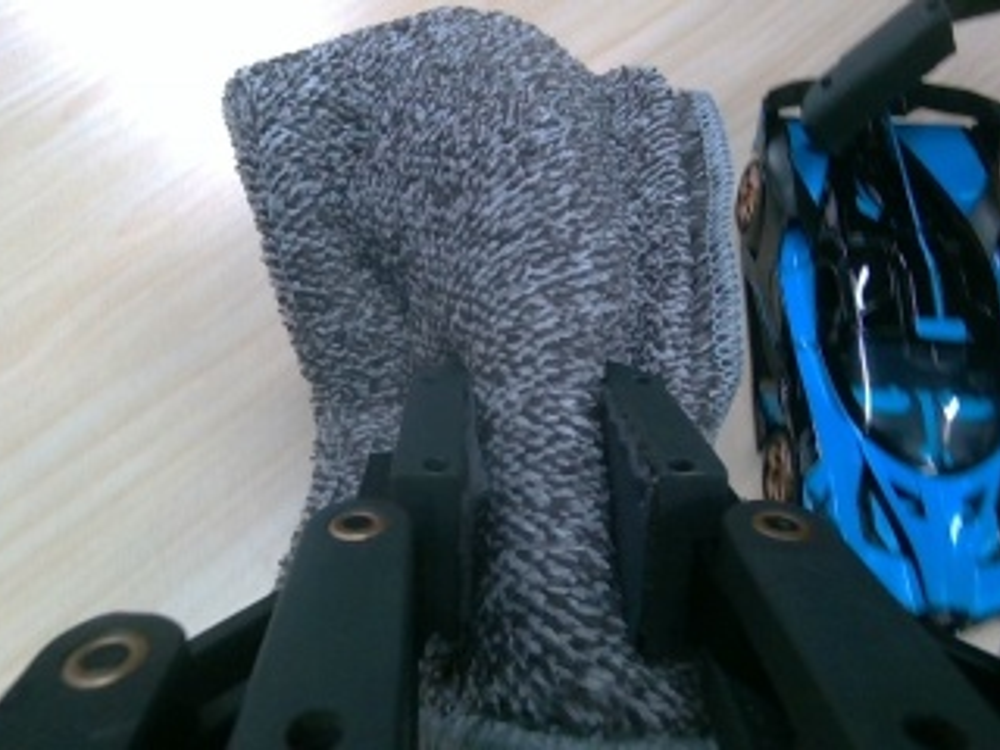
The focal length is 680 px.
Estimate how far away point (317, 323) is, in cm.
10.3
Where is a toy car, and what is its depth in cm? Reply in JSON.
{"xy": [920, 445], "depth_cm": 15.4}
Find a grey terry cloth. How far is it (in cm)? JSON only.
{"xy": [492, 189], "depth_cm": 9.4}
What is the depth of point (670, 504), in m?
0.071
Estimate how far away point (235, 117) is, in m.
0.101
